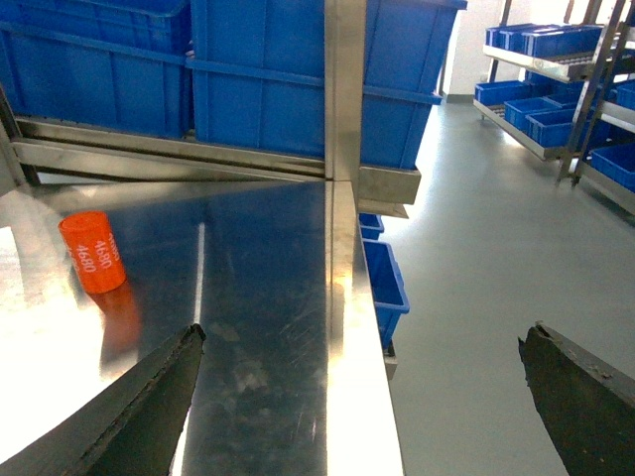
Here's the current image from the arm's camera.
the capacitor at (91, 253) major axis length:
94 millimeters
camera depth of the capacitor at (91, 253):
429 millimeters
